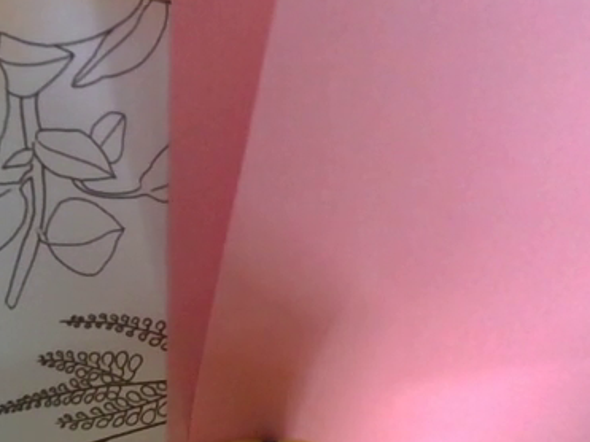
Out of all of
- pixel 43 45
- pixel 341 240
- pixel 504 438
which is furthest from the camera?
pixel 504 438

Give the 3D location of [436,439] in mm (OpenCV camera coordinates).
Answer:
(24, 37, 104)

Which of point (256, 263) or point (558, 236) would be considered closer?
point (256, 263)

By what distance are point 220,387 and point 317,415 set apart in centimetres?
1.7

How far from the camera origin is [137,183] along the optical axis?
75mm

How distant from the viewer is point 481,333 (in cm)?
10.2

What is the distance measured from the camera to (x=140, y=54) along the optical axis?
7.1 cm

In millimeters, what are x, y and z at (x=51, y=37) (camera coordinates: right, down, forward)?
(-27, -20, 67)

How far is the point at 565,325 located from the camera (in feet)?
0.365

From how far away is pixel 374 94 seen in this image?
0.084m

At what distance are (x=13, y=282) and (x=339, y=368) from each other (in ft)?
0.156

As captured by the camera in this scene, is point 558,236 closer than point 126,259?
No

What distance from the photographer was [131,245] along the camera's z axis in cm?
7.6

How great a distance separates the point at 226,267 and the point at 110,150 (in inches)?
0.85

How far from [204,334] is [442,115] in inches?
1.78

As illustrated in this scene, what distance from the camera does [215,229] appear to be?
0.264ft

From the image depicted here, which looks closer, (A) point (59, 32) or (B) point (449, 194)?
(A) point (59, 32)

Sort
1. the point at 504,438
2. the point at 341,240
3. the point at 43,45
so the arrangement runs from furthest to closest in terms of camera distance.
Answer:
the point at 504,438, the point at 341,240, the point at 43,45

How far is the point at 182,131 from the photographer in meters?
0.075

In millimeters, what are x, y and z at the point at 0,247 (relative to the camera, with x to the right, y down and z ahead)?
(-34, 3, 69)

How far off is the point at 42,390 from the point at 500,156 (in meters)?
0.072

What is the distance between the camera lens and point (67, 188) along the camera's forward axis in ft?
0.233
